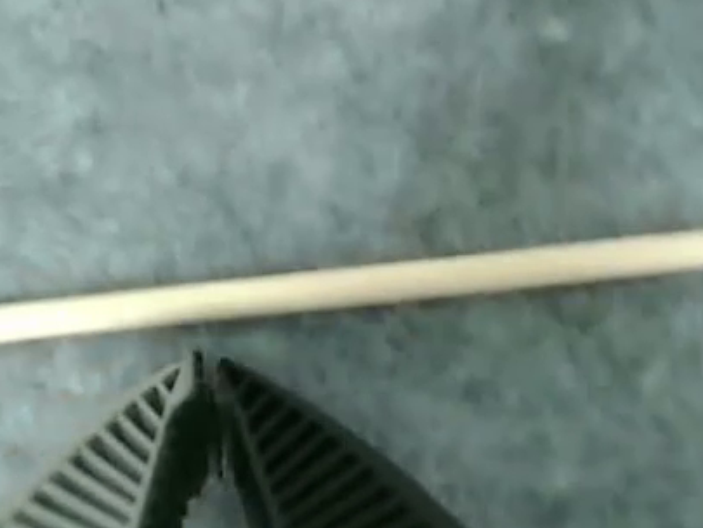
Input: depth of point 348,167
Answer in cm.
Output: 12 centimeters.
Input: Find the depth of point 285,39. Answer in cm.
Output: 12 centimeters.
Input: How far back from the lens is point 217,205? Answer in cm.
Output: 12 centimeters.
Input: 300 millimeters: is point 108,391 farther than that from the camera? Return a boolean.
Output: False
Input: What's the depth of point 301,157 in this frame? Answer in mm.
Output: 123 millimeters.
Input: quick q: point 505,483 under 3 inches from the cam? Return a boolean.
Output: False
